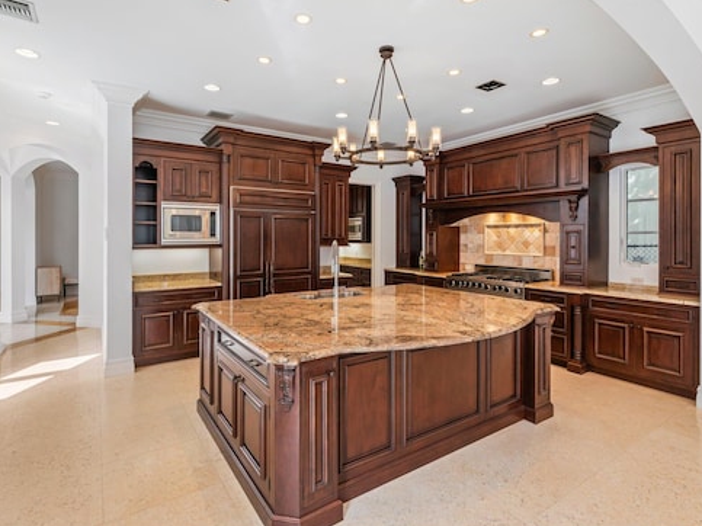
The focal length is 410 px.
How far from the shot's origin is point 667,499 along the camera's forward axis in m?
2.34

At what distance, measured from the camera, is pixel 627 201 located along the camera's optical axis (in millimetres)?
4754

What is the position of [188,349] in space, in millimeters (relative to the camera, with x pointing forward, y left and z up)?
(4907, 1935, -1022)

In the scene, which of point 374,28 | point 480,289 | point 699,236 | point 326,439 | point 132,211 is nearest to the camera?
point 326,439

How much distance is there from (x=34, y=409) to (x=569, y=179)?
5.69 meters

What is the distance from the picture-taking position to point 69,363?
4.72 meters

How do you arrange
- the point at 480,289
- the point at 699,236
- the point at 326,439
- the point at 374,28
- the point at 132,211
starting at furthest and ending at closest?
the point at 480,289 > the point at 132,211 > the point at 699,236 > the point at 374,28 > the point at 326,439

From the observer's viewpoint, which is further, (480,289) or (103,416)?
(480,289)

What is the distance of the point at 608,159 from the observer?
4.60 metres

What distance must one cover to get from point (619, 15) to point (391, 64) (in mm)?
1783

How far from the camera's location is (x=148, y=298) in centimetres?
462

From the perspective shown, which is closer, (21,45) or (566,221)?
(21,45)

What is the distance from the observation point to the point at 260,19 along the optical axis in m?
2.90

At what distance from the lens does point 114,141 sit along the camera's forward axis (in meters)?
4.26

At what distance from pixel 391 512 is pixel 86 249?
653 cm

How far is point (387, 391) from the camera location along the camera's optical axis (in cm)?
248

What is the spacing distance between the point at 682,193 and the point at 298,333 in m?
3.90

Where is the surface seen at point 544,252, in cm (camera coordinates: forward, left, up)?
(542, -253, 15)

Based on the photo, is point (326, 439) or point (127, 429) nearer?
point (326, 439)

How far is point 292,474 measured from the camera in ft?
6.74

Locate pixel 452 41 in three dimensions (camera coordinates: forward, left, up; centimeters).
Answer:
(321, -80, 176)

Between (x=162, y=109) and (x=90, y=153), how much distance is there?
2343 millimetres

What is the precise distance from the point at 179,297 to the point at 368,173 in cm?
384
